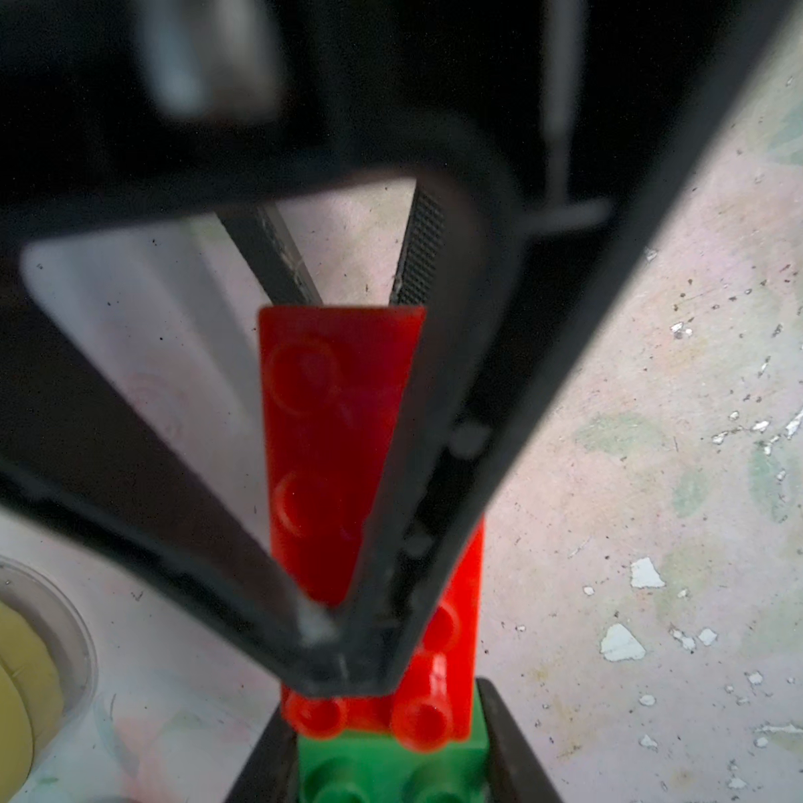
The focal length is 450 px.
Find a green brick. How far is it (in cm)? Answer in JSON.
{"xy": [357, 767], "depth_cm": 7.0}
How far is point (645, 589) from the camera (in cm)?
20.3
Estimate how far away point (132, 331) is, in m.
0.198
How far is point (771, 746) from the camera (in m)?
0.217
